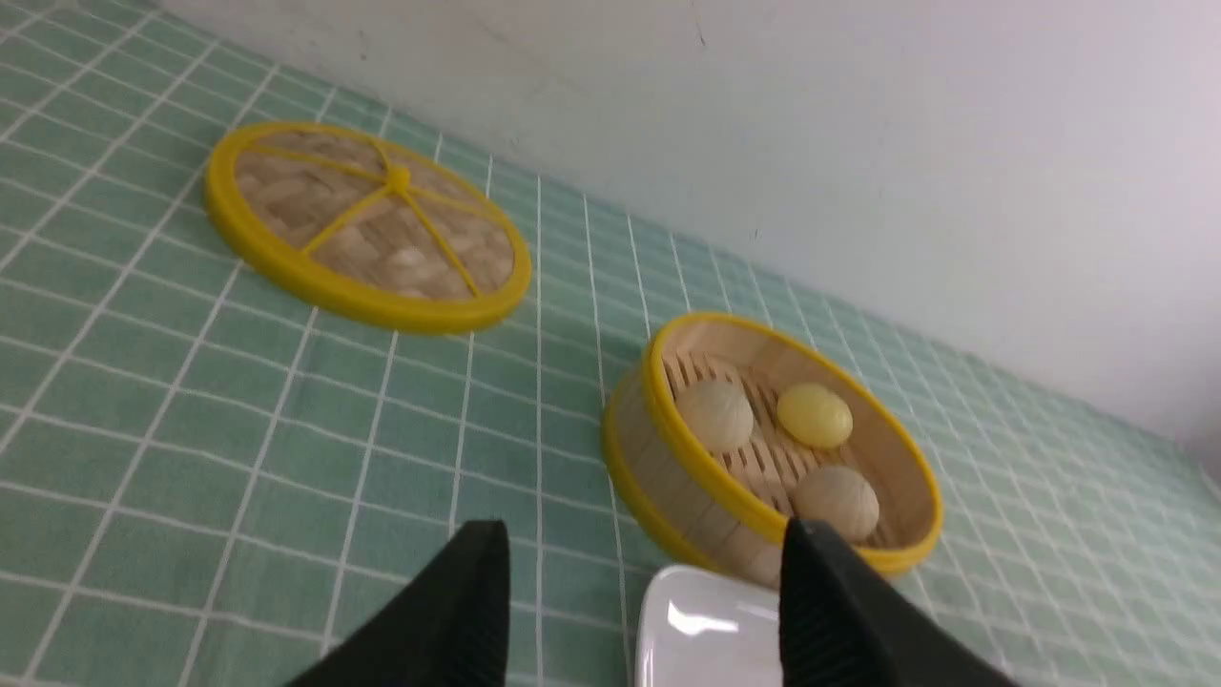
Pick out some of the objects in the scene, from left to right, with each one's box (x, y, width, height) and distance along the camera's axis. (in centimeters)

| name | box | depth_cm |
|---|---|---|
| round steamer lid | [205, 122, 325, 211] | 55.4 |
| round steamer basket | [603, 313, 339, 275] | 47.6 |
| white tray | [636, 565, 146, 122] | 45.7 |
| yellow bun | [776, 384, 77, 65] | 60.3 |

